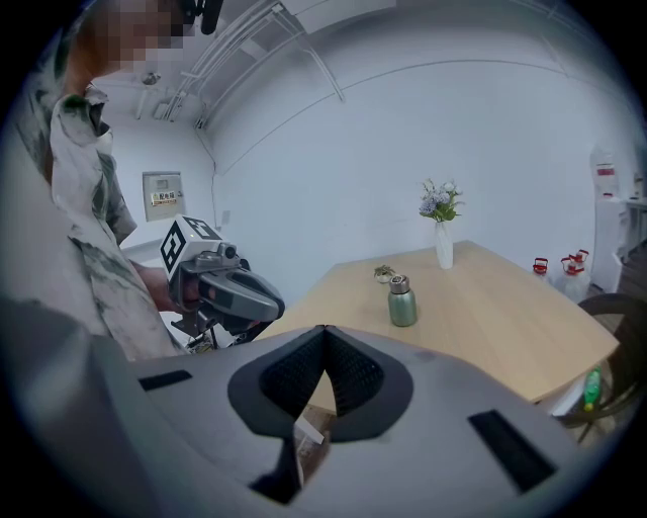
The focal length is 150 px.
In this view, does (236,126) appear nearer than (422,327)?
No

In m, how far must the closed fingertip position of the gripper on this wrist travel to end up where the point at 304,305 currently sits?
0.640

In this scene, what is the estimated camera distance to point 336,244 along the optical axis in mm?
1279

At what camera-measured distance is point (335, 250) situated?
1294 millimetres

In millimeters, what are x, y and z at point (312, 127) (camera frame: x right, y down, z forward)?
(-113, -1101, 1100)

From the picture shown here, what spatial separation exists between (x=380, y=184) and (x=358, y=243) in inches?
18.71

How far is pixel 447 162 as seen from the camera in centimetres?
79.6

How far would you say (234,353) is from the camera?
6.5cm

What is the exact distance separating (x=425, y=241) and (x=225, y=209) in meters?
2.207

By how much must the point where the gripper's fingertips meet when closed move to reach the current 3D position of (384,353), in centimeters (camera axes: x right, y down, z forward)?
(3.8, -0.2, -3.7)

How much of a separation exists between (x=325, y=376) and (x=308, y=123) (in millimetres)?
1653

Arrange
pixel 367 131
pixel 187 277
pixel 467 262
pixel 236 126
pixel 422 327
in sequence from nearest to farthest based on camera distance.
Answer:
pixel 187 277 < pixel 422 327 < pixel 467 262 < pixel 367 131 < pixel 236 126

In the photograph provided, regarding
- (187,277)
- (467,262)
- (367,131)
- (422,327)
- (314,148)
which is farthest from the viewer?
(314,148)

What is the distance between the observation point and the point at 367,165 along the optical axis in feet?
3.357

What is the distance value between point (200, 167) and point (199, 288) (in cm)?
237.7

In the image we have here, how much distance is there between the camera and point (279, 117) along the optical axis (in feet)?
3.896

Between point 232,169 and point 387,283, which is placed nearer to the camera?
point 387,283

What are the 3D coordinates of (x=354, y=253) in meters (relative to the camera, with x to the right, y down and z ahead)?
(0.231, -0.014, 1.231)

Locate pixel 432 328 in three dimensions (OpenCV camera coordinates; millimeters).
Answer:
(282, 195, 337)

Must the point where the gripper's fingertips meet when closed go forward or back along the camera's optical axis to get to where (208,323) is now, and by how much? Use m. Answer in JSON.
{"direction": "forward", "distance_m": 0.062}

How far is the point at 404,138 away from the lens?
0.865m

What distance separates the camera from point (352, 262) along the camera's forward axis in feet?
3.965

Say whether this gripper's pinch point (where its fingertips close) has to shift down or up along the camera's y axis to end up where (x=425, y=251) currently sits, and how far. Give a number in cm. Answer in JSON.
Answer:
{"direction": "up", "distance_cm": 7.8}

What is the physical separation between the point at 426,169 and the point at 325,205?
0.812 m

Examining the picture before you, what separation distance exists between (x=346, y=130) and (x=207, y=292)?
1375mm

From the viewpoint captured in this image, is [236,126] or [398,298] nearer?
[398,298]

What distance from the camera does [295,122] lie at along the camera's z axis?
1.143 meters
